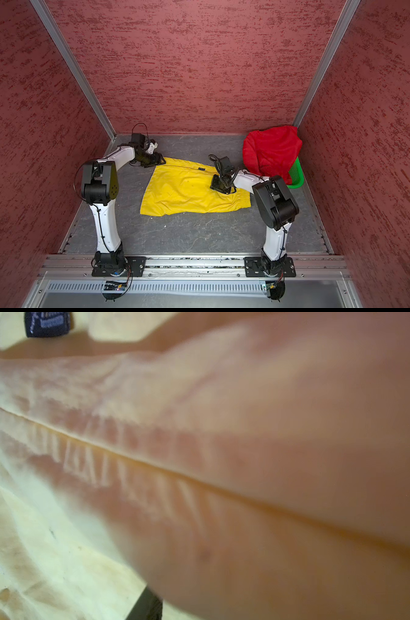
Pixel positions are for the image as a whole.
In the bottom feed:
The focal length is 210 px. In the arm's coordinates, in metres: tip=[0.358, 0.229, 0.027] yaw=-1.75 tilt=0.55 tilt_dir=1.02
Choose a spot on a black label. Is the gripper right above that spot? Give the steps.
Black label: at (48, 318)
Going straight down, the gripper lands at: (202, 575)
Offset right in the image ≈ -0.096 m
Offset up in the image ≈ 0.119 m
Image right, in the arm's axes = (cos(yaw), sin(yaw)) = (cos(-1.75), sin(-1.75)) = (-0.178, -0.984)
Image up, in the arm's axes = (-sin(yaw), cos(yaw)) = (0.984, -0.178)
Move = offset right · image right + offset up · image up = -0.096 · (-0.178, -0.984) + 0.119 · (0.984, -0.178) = (0.134, 0.073) m
New position = tip + move = (0.358, 0.229) + (0.134, 0.073) = (0.492, 0.302) m
Distance to move = √(0.134² + 0.073²) = 0.153 m
Lined up (within 0.02 m)? 0.153 ≥ 0.02, so no
